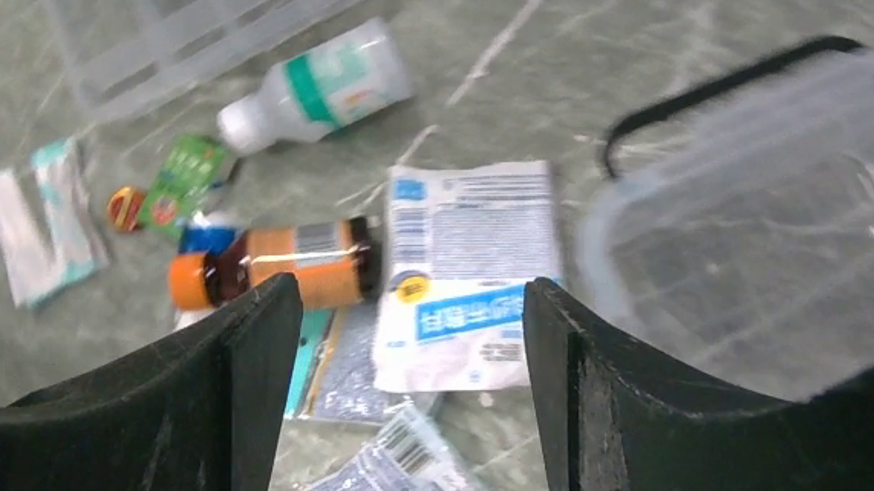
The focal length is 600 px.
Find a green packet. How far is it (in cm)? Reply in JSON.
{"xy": [199, 164], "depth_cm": 33.5}
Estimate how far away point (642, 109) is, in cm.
31.8
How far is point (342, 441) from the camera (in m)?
0.315
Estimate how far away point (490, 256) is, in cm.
29.6
